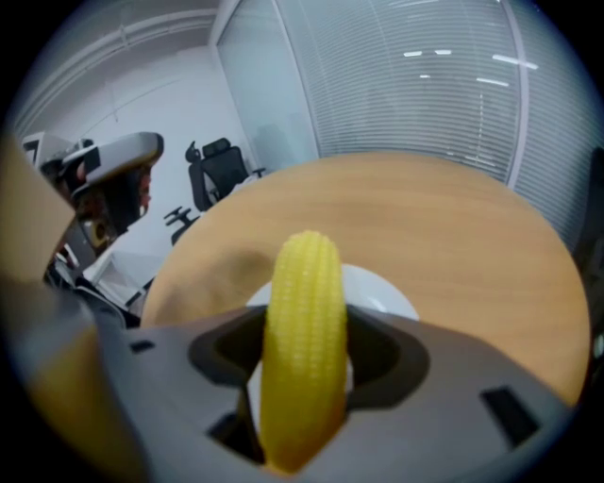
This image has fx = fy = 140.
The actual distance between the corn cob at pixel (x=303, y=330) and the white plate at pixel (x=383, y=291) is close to 3 inches.
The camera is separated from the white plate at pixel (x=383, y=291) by 4 inches.
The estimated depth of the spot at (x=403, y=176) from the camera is 12 inches.
